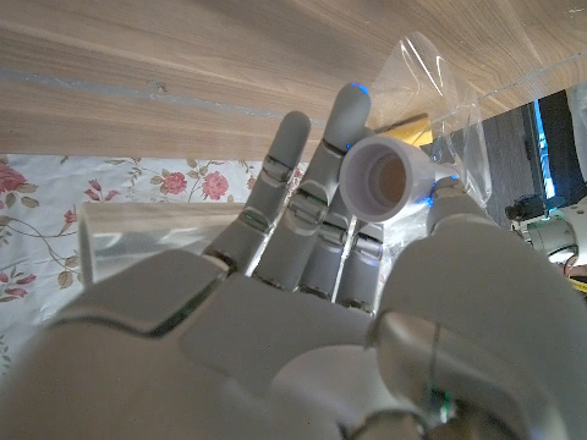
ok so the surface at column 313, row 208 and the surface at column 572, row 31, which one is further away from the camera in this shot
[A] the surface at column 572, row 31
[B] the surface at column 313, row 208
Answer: A
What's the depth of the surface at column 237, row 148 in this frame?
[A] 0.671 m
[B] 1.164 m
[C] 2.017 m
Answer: A
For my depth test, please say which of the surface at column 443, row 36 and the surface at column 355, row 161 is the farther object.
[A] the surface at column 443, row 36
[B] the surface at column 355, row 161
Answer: A
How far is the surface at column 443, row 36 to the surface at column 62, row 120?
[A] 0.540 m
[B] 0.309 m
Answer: A
